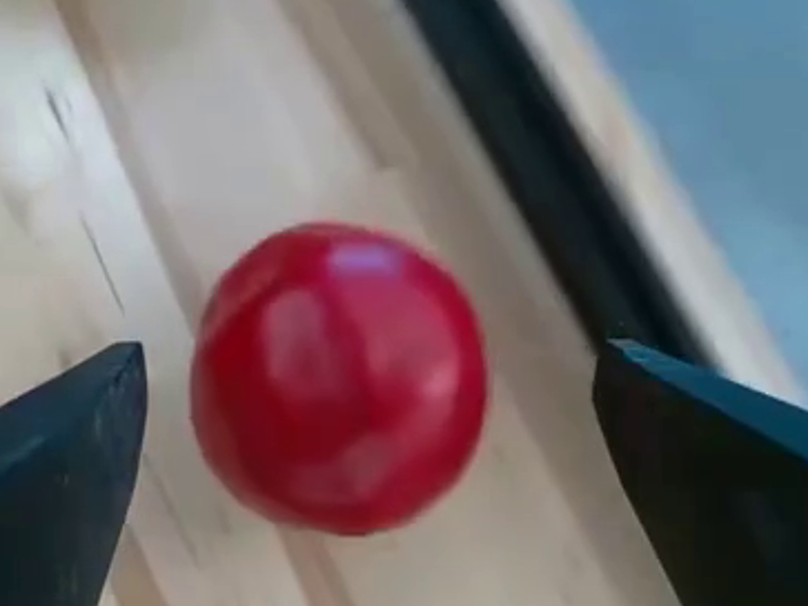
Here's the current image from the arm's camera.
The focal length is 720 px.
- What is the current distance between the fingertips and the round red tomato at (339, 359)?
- approx. 1.7 centimeters
